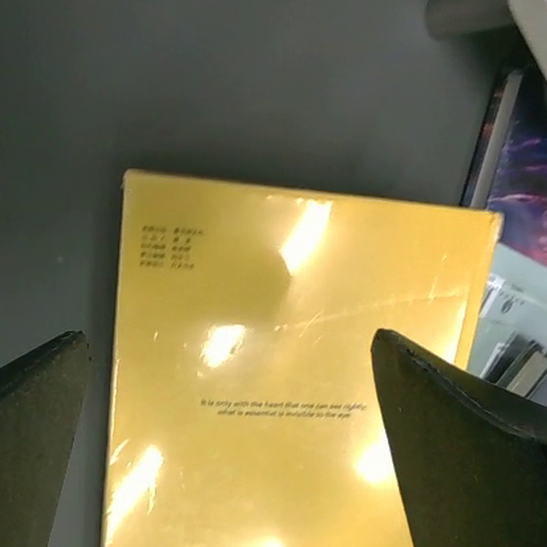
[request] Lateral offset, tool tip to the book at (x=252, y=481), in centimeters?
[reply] Right 1 centimeter
